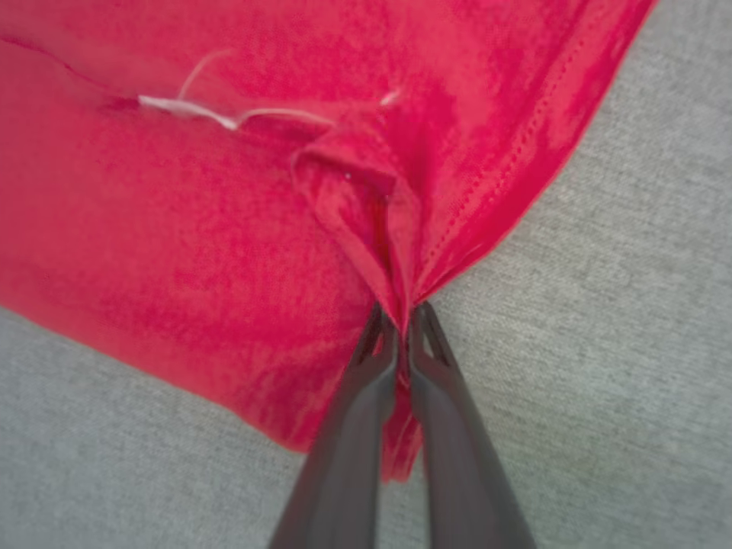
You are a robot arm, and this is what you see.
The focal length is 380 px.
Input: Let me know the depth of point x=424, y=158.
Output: 91 mm
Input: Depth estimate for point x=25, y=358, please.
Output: 122 mm
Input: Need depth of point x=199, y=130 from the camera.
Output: 101 mm
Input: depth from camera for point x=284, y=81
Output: 96 mm
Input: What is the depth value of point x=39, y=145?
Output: 108 mm
